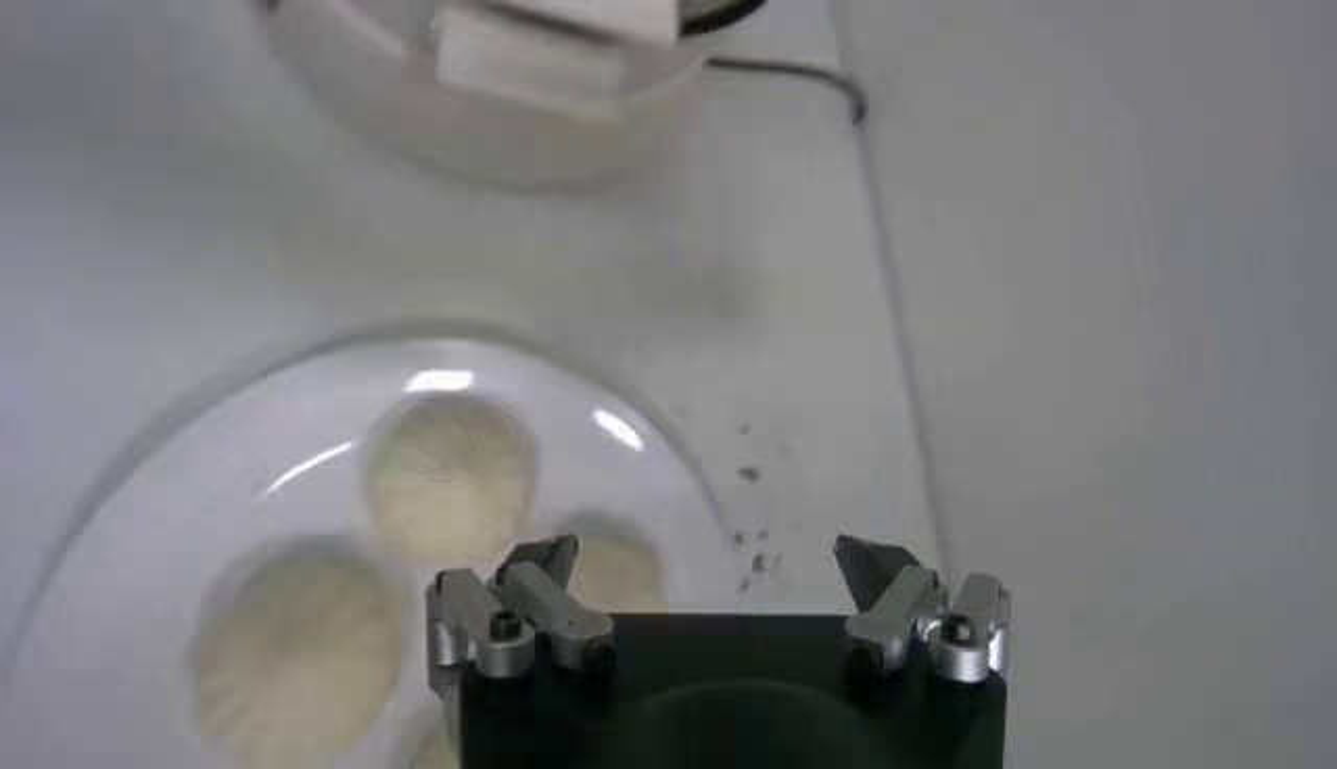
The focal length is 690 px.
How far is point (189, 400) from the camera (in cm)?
31.9
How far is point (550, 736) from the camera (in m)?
0.125
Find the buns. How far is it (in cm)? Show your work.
Pixel: (443, 471)
Edges: (364, 480), (535, 480)
Apparent size = 535 − 364 = 171 px
True size ≈ 8.3 cm
Distance = focal length × true size / apparent size = 690 × 8.3 / 171 = 33.5 cm
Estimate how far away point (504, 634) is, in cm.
14.3
